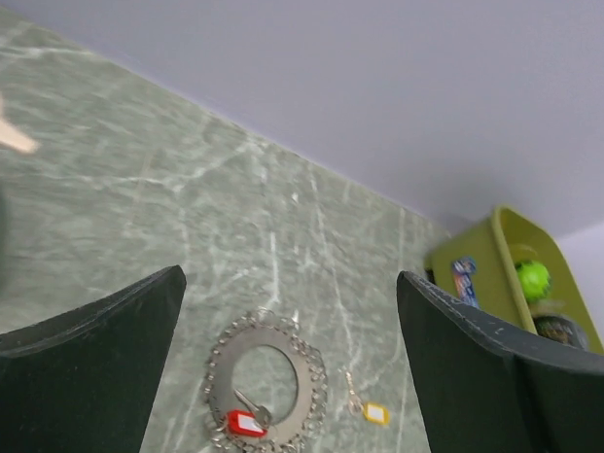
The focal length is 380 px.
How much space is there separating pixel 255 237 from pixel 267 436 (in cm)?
23.9

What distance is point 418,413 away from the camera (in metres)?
0.555

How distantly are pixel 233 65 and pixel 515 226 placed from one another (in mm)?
594

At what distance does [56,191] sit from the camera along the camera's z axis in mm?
380

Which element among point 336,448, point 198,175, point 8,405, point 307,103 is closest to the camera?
point 8,405

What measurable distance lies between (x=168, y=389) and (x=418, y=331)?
1.047 feet

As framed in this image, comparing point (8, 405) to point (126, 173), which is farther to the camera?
point (126, 173)

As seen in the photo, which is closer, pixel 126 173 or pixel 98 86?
pixel 126 173

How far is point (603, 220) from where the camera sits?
806 millimetres

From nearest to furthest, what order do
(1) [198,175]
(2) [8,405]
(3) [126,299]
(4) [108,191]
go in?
(2) [8,405]
(3) [126,299]
(4) [108,191]
(1) [198,175]

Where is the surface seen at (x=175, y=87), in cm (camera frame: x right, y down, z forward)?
(-17.8, -19.5, 53.5)

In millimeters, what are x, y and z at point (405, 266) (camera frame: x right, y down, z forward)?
(190, 74, 701)

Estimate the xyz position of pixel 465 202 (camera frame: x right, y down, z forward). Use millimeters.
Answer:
(333, -49, 772)

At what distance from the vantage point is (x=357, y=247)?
0.638 m

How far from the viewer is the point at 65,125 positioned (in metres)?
0.417

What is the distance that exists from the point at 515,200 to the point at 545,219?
10.9 centimetres

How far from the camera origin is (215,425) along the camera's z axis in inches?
14.73

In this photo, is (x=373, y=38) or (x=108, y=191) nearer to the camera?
(x=108, y=191)

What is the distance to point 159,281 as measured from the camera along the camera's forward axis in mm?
125

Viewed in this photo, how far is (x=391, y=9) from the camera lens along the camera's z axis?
1.446ft

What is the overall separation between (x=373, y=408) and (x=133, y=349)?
18.46 inches

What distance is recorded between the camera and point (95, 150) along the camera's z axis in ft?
1.398

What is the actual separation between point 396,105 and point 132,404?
546 mm
